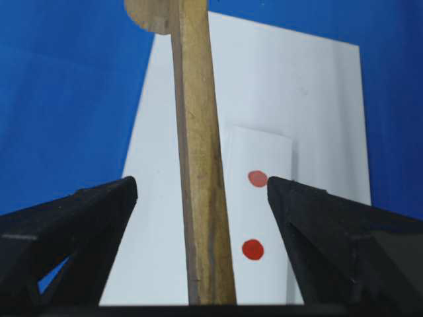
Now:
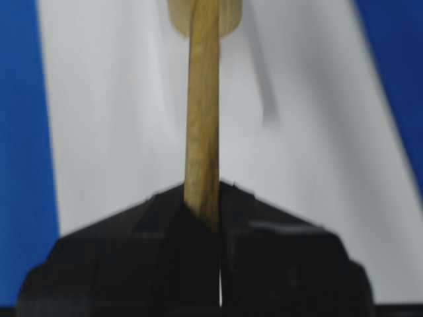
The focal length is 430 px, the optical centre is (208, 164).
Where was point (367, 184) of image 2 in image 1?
out of view
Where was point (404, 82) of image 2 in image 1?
out of view
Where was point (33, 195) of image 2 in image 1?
out of view
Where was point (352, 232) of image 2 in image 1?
out of view
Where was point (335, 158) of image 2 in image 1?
out of view
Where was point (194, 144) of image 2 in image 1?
moved
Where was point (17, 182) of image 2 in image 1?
out of view
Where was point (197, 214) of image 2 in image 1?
moved
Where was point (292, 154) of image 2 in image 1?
out of view
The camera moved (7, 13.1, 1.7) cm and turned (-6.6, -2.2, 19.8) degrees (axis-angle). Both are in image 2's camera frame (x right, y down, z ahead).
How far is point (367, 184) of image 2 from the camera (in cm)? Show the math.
Match in image 1: out of view, so can't triangulate
Depth by eye ≈ 29.1 cm
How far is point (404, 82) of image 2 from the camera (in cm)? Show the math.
Match in image 1: out of view, so can't triangulate
Depth by eye ≈ 31.6 cm
